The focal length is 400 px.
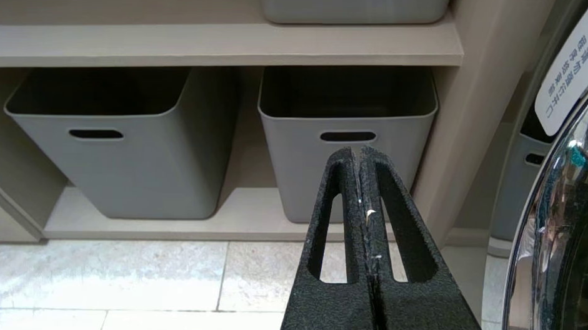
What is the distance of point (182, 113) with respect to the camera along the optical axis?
0.62 meters

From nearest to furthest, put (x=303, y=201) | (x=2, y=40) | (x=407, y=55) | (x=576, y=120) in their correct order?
1. (x=576, y=120)
2. (x=407, y=55)
3. (x=2, y=40)
4. (x=303, y=201)

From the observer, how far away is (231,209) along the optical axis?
0.85 metres

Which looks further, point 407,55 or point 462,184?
point 462,184

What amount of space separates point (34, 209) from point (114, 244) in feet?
0.53

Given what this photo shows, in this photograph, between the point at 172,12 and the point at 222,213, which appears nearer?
the point at 172,12

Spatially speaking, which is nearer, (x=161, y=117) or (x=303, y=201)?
(x=161, y=117)

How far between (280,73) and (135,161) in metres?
0.29

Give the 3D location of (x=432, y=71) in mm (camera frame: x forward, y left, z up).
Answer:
(593, -206, 140)

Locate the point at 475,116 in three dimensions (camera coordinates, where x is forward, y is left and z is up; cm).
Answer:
(45.8, -21.1, 5.7)

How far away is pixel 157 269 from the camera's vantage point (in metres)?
0.81

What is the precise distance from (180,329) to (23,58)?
19.34 inches

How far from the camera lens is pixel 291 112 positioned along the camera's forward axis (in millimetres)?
862

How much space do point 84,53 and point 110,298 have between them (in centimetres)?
48.1

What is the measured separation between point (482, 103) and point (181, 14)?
0.40 meters

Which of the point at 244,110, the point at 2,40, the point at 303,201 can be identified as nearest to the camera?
the point at 2,40

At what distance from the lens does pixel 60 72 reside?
721mm

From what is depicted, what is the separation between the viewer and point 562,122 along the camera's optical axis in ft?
0.78

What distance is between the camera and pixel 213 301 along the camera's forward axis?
76.2 centimetres

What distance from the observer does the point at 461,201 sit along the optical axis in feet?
1.89

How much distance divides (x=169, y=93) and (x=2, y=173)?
13.34 inches

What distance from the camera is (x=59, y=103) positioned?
71.5cm

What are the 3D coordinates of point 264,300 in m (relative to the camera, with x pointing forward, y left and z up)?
(0.756, 0.054, -0.253)
